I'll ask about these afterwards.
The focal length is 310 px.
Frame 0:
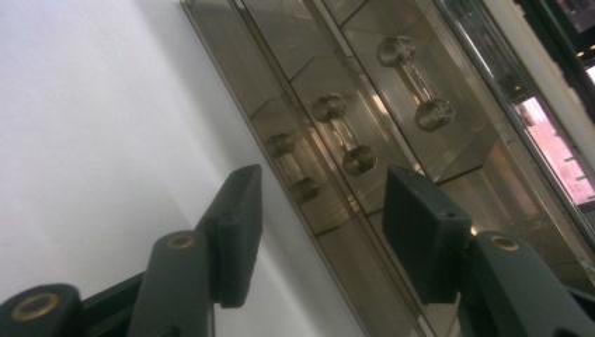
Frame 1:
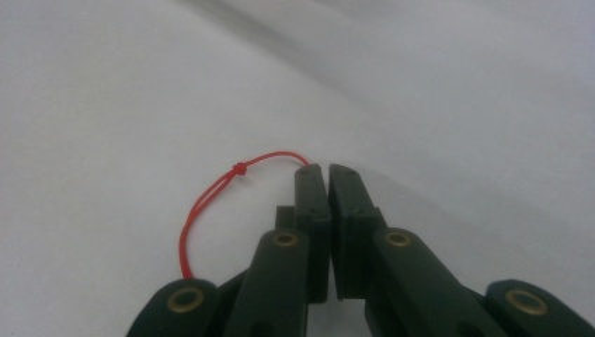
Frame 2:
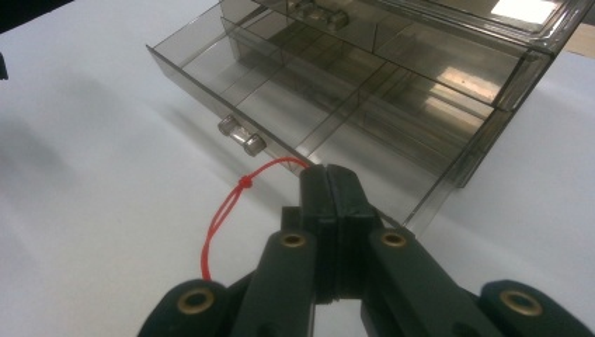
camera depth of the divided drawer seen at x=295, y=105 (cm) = 26
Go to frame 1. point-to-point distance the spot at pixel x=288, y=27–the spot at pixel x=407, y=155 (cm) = 8
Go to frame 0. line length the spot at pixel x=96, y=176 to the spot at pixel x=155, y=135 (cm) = 3
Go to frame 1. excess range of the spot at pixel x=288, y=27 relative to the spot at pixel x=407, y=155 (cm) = 2
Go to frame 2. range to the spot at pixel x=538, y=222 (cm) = 19
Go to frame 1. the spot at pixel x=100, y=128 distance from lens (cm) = 13
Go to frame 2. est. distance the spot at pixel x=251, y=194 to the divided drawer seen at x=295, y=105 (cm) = 9
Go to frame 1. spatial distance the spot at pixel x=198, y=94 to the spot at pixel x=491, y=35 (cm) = 13
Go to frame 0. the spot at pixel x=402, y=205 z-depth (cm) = 9
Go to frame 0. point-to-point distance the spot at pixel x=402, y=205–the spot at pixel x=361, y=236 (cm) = 6
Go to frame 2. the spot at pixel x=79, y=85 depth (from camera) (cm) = 30
